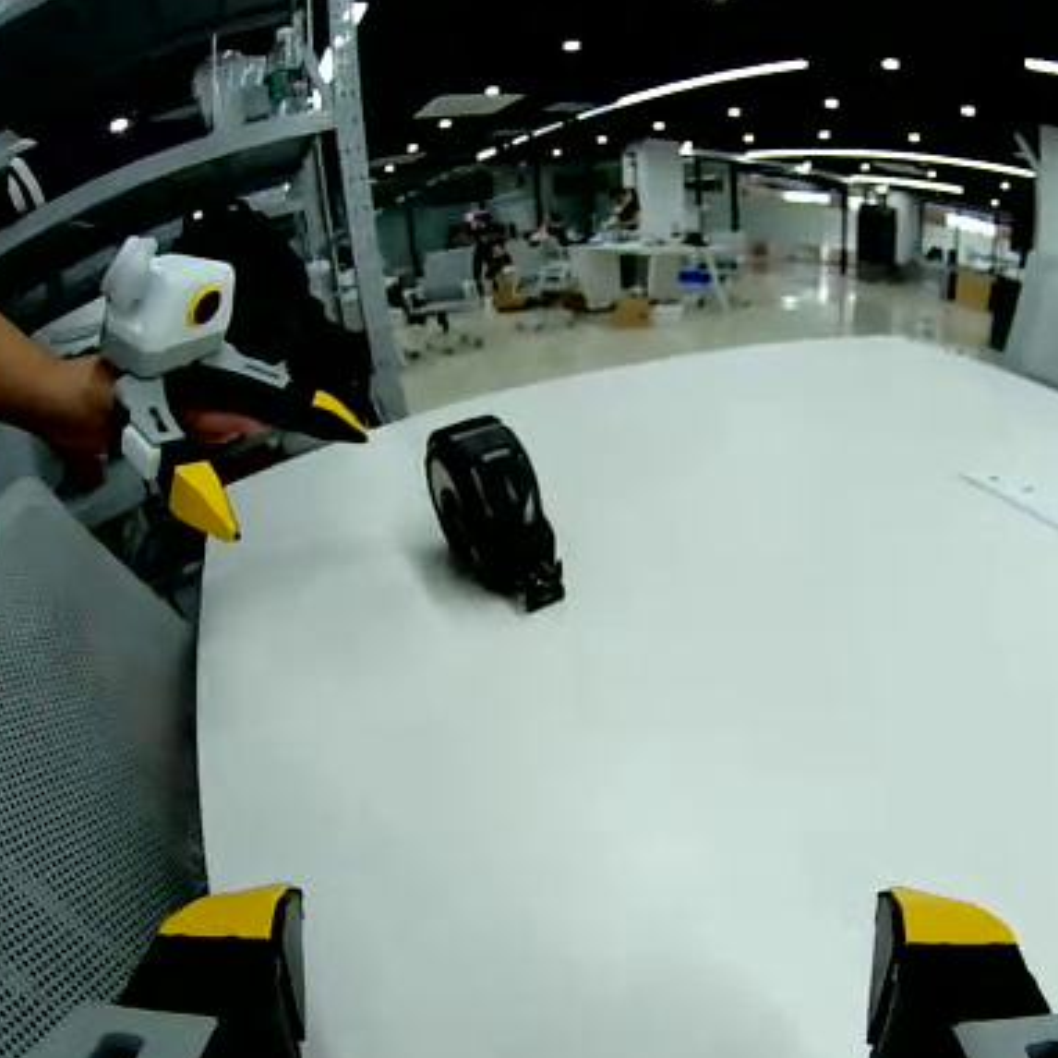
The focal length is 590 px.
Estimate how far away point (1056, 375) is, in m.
0.71
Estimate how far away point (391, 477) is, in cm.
49.8
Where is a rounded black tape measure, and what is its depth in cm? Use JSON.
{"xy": [480, 469], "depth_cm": 30.2}
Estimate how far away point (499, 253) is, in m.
4.92
